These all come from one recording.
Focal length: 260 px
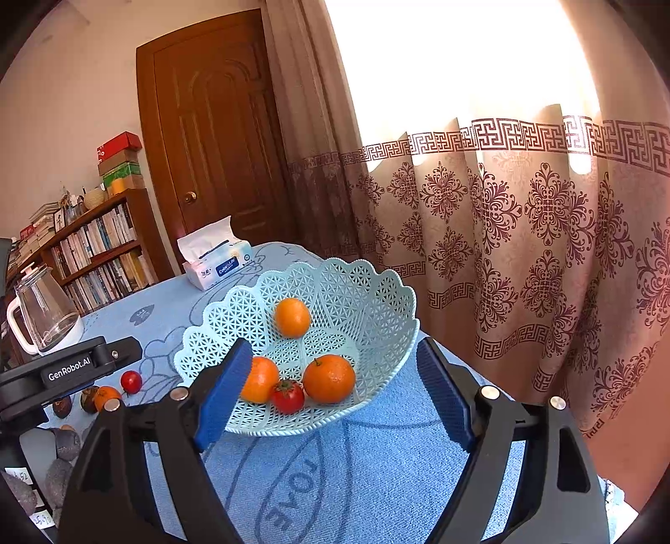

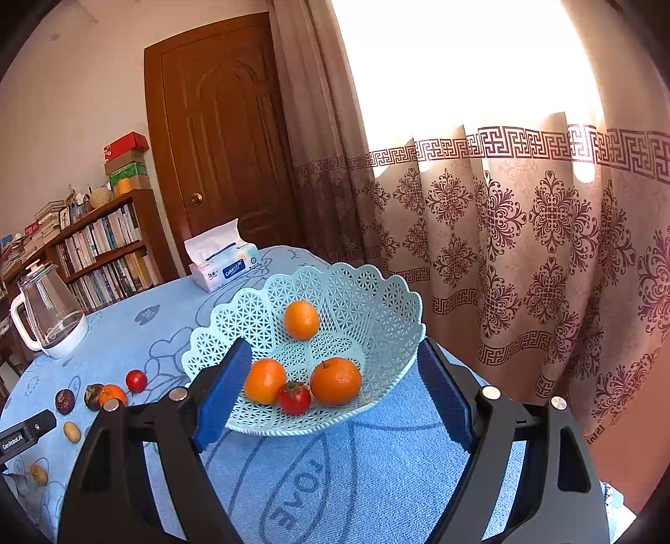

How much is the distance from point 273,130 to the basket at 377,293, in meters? Roughly 1.361 meters
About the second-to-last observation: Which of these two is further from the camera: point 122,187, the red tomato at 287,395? Point 122,187
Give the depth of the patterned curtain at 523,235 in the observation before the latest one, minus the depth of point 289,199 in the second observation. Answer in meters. -1.082 meters
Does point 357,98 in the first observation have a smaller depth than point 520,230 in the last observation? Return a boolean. False
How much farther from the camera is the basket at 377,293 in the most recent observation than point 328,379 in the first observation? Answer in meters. 0.089 meters
